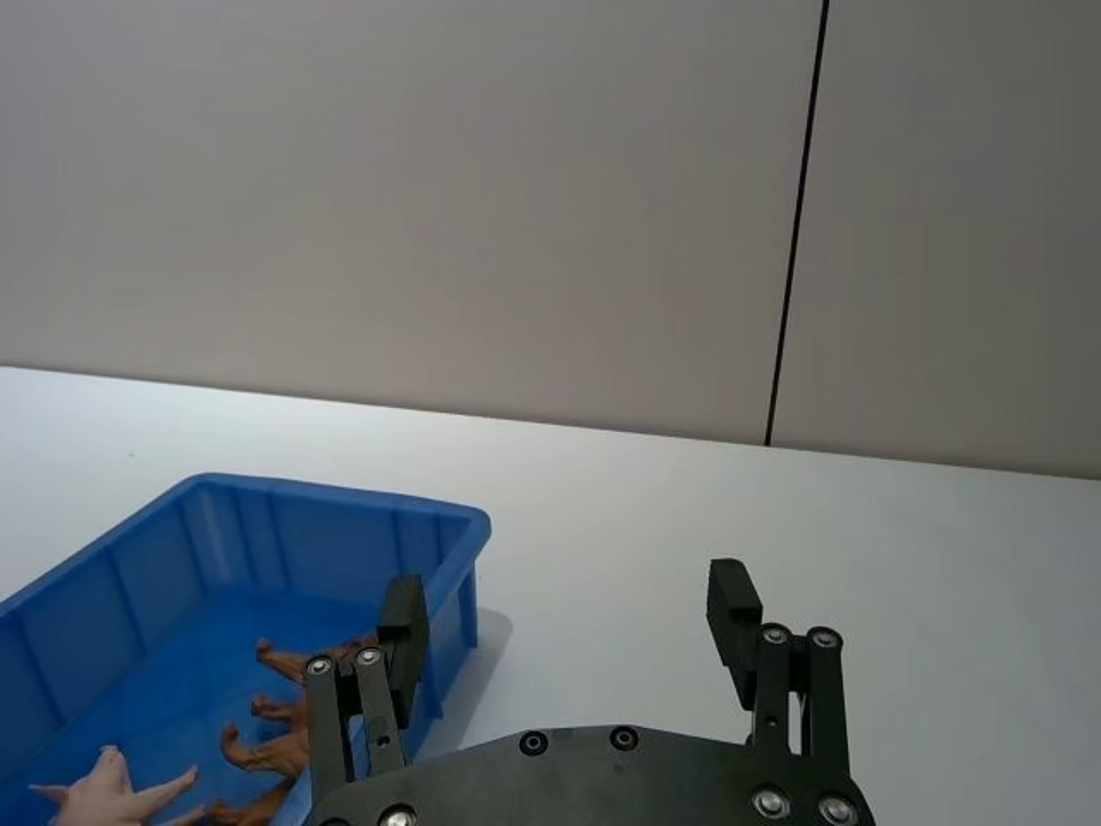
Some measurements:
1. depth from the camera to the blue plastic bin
approximately 341 millimeters
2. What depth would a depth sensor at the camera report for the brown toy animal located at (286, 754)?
approximately 267 millimeters
